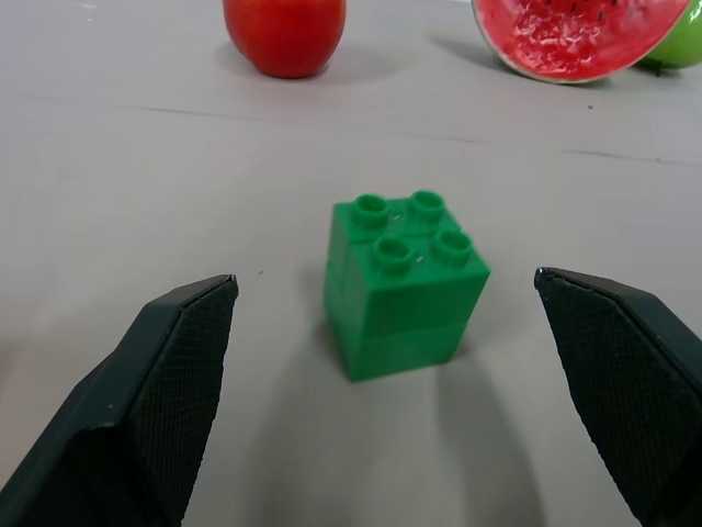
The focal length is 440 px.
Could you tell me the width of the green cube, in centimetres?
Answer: 4.6 cm
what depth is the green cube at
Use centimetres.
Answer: 10.0 cm
